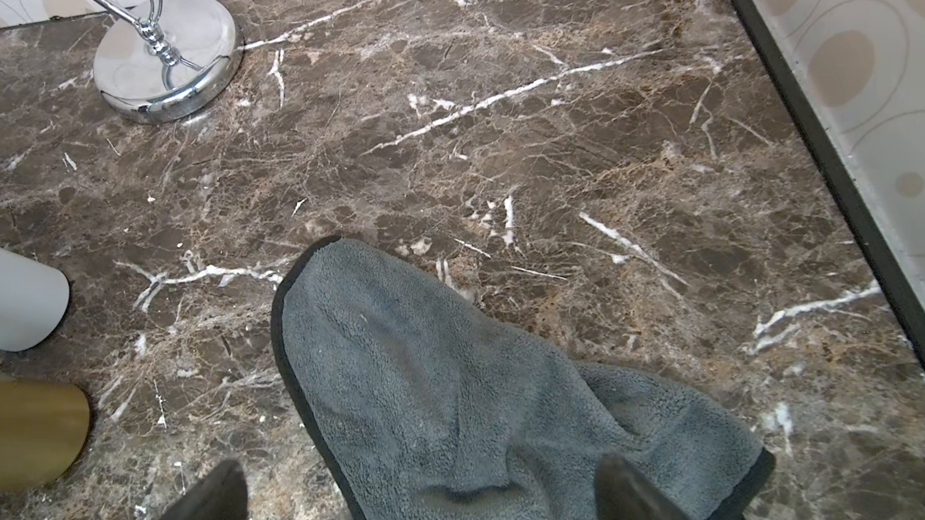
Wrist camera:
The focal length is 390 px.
the grey cloth located at [438, 392] left/right of gripper: Right
